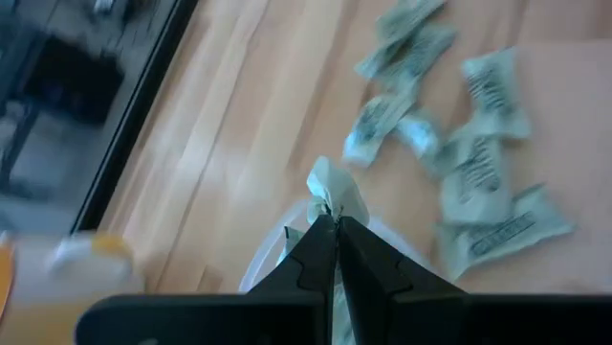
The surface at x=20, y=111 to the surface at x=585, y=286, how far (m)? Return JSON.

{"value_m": 3.295}

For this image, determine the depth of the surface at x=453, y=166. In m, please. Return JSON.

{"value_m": 0.174}

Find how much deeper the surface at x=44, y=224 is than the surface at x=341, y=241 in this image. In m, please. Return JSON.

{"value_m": 2.213}

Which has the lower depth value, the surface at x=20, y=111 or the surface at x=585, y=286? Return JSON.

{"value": "surface at x=585, y=286"}

